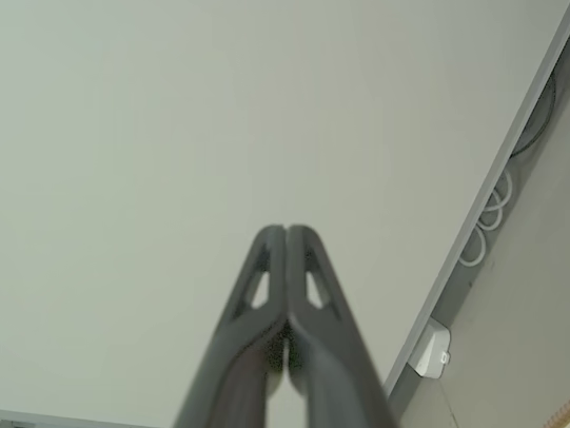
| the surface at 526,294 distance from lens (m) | 0.73 |
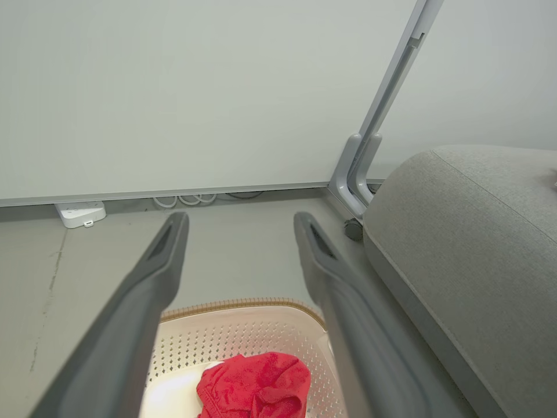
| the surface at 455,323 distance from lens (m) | 0.48 |
